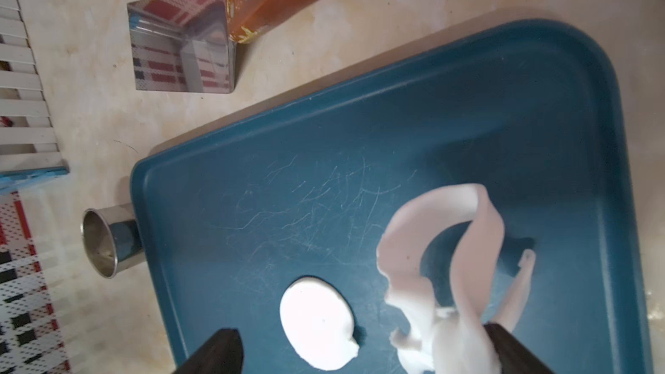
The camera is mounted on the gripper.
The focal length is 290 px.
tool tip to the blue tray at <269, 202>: 5.5 inches.
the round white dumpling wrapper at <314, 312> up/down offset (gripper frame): Down: 3.0 inches.
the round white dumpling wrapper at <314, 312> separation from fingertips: 4.6 inches.
